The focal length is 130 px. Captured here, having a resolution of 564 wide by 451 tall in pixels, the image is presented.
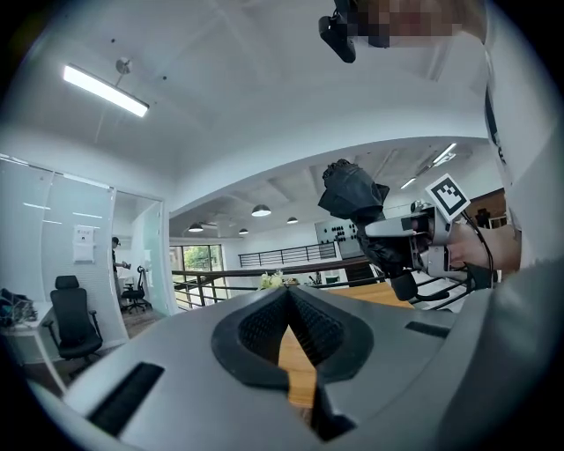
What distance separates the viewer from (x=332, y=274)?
7208 mm

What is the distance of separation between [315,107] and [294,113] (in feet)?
0.947

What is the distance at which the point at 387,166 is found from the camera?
12.725 feet

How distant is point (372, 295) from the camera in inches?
34.73

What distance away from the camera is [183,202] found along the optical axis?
6.690 ft

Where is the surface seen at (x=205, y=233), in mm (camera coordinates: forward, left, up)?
(5471, 3457, -446)

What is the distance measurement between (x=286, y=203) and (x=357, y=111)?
5.681 meters

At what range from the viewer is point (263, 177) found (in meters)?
1.647

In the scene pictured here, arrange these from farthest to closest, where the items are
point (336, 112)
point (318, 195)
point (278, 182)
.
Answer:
point (318, 195) > point (278, 182) > point (336, 112)

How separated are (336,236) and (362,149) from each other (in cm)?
736.8

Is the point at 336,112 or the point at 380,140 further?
the point at 336,112

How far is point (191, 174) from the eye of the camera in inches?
80.59

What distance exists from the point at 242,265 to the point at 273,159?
25.243 feet

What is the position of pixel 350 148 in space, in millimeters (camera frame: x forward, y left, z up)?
(1230, -725, 816)

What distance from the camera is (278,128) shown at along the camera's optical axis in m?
1.519

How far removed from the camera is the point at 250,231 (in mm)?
8066

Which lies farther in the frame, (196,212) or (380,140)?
(196,212)

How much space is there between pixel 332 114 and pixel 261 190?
4099 millimetres

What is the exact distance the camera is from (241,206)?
6.226m

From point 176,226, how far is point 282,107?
17.263 feet

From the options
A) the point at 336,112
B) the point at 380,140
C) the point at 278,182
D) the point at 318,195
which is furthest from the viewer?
the point at 318,195

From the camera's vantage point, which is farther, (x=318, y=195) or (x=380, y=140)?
(x=318, y=195)

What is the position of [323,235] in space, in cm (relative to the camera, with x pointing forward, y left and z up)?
(805.8, -255.2, -72.9)
